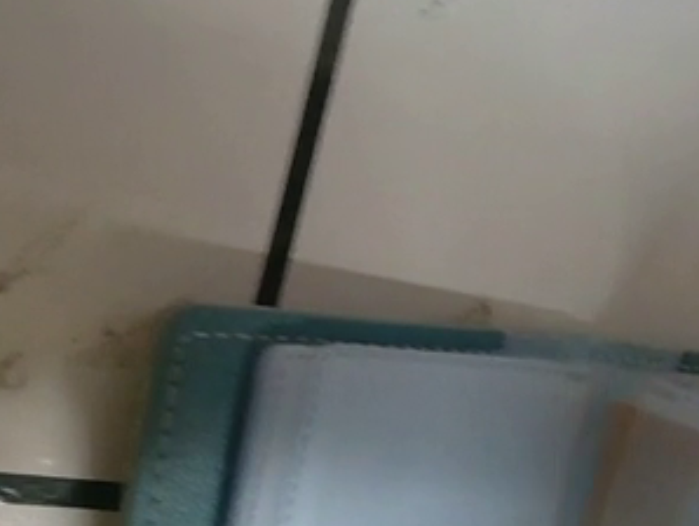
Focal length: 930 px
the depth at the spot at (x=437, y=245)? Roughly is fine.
14 cm

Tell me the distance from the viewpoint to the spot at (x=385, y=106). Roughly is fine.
13 cm

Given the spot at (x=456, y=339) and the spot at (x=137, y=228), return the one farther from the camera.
The spot at (x=456, y=339)

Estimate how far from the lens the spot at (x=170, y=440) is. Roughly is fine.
12 cm

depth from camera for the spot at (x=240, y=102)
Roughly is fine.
12 cm

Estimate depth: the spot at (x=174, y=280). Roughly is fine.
12 cm

